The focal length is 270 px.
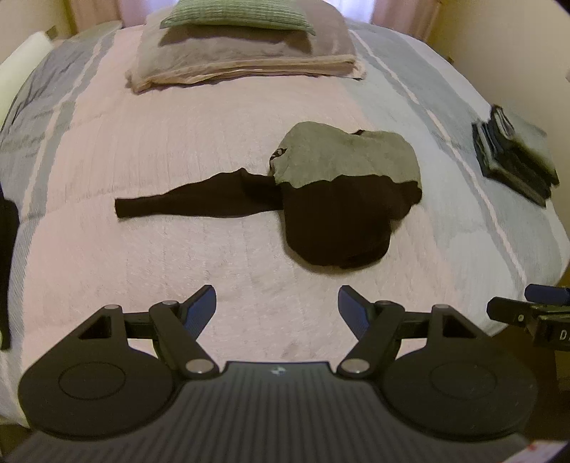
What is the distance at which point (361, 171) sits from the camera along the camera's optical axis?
19.31 inches

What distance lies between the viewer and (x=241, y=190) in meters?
0.501

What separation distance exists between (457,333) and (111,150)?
705mm

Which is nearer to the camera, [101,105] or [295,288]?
[295,288]

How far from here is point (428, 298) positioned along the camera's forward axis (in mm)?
425

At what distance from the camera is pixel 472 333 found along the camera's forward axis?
66 millimetres

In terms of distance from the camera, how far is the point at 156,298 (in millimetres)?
378

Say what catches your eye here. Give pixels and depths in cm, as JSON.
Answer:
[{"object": "bed", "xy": [177, 142], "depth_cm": 56.1}, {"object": "garment", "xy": [341, 199], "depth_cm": 45.3}]

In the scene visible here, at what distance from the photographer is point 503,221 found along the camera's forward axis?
0.546m

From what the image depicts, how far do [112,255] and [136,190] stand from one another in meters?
0.150

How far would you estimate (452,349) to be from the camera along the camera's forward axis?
2.32 inches

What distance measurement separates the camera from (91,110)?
599mm

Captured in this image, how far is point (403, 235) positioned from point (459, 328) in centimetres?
45.0

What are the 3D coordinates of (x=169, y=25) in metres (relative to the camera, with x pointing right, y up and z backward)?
(-0.333, 0.607, -0.558)

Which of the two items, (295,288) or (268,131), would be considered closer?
(295,288)

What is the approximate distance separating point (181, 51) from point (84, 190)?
0.506 metres

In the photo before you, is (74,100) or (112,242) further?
(74,100)

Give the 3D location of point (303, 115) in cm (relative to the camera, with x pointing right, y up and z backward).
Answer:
(5.8, 29.4, -64.0)
